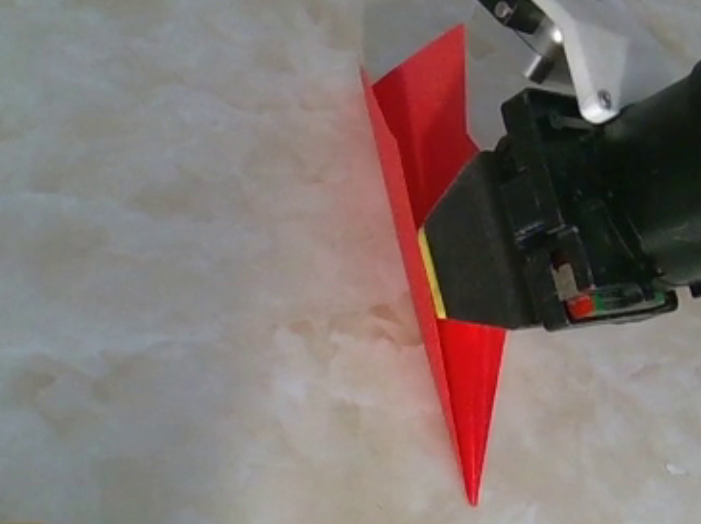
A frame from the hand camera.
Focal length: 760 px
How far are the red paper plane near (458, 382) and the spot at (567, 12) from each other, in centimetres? 13.6 centimetres.
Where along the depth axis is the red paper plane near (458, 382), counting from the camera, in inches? 11.2 inches.
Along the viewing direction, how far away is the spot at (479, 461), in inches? 10.9 inches.
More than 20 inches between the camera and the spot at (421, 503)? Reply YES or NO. NO.
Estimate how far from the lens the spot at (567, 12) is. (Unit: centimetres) 23.2 centimetres.
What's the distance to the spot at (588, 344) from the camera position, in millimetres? 338 millimetres.
